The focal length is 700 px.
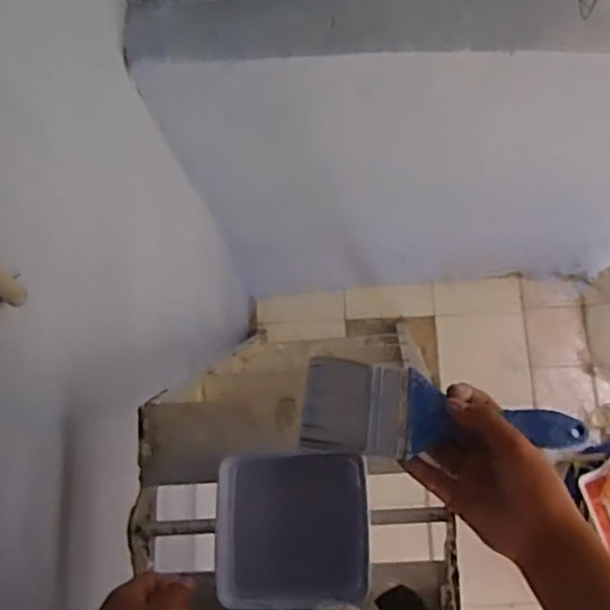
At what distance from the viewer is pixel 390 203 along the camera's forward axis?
1.669m

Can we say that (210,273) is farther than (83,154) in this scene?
Yes

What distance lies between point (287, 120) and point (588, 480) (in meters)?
1.075

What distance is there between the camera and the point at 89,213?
966 millimetres

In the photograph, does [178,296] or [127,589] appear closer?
[127,589]

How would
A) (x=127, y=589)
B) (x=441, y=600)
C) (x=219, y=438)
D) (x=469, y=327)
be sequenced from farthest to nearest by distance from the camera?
(x=469, y=327) > (x=219, y=438) > (x=441, y=600) > (x=127, y=589)

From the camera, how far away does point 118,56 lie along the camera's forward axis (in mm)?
1045

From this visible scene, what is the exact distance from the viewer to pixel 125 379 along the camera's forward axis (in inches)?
40.85

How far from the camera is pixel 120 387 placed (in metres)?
1.016

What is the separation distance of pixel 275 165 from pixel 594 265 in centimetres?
102.8

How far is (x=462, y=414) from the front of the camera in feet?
1.671

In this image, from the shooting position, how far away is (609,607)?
0.448m

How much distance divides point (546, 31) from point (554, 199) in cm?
62.6

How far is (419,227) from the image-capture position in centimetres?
174.7

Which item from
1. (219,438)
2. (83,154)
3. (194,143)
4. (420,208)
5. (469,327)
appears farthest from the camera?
(469,327)

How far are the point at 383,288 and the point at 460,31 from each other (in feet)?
3.363

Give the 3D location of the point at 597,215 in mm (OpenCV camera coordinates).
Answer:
(724, -222, 1687)

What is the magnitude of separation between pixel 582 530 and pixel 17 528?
0.536 metres

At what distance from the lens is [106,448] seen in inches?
37.05

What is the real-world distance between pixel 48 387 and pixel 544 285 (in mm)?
1615

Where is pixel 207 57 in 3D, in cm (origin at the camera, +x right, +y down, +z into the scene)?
(-15.2, -38.6, 108.9)

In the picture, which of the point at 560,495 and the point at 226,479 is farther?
the point at 226,479

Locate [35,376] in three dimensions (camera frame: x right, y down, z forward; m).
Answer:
(-0.286, 0.076, 0.762)
